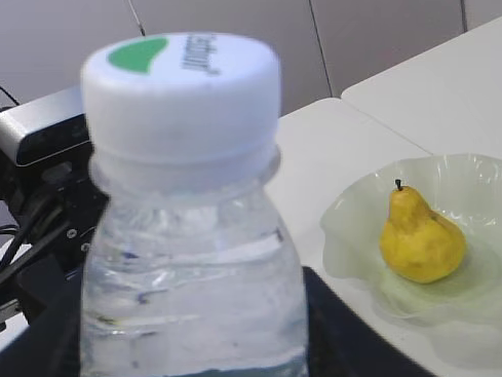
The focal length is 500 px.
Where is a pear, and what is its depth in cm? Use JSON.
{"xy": [422, 244], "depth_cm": 45.7}
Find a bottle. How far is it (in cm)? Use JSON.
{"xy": [193, 324], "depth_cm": 8.2}
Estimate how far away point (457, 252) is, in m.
0.46
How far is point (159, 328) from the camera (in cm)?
8.2
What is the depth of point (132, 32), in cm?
114.3
